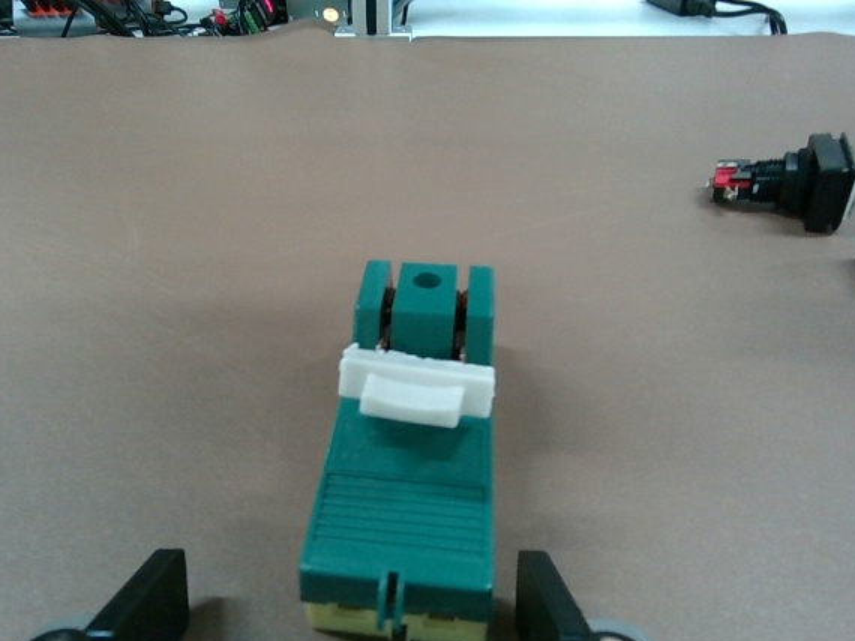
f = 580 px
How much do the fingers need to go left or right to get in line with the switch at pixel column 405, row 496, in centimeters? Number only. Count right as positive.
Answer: +1.4
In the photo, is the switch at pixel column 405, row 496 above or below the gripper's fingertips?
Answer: above
